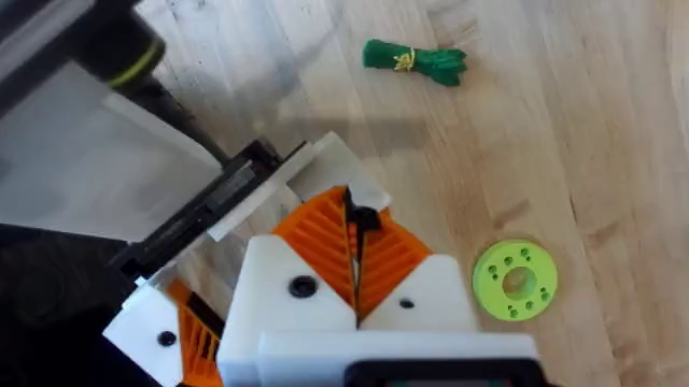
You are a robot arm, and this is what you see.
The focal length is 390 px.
Does a 22 centimetres opening suffice to grasp the green disc across its width? (Y/N)
Answer: Y
